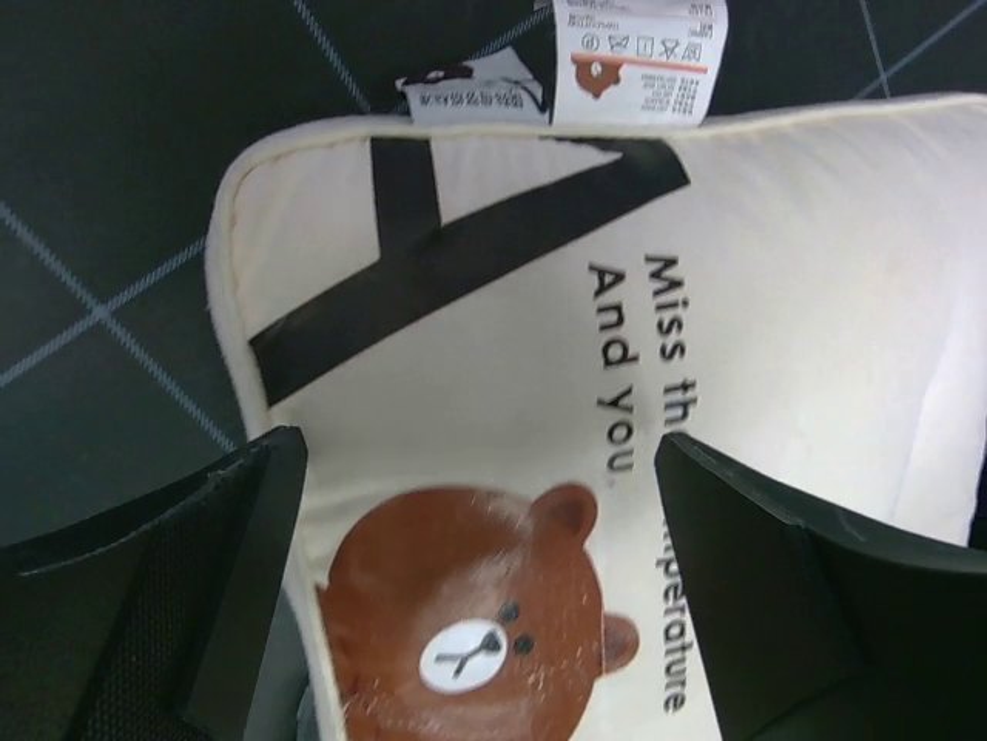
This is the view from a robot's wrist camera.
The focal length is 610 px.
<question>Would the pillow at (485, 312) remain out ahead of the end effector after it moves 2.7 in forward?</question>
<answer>No.</answer>
